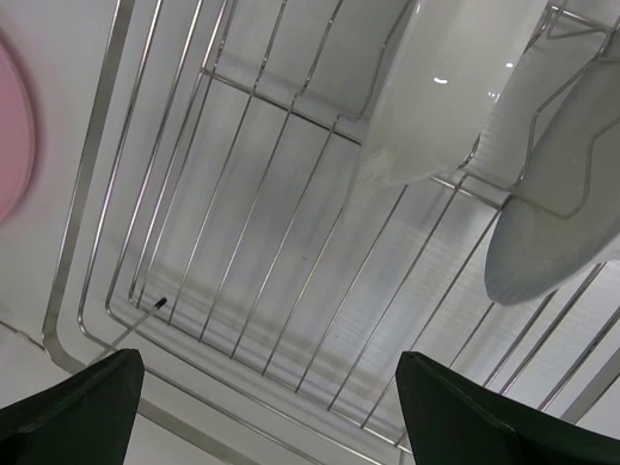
What is the lateral distance, with direction, from the gripper tips to the dish rack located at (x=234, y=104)? Measure in centimetres.
2.4 cm left
Tool tip moves 20 cm along its heading. Still short of the white plate located at (x=460, y=50) afterwards? (yes/no)
No
Going 10 cm along the direction the fingers point: short of the dish rack still? (yes/no)
Yes
How far does the white plate located at (x=460, y=50) sit to either side of the jaws? Measure in centimetres.
6.6 cm right
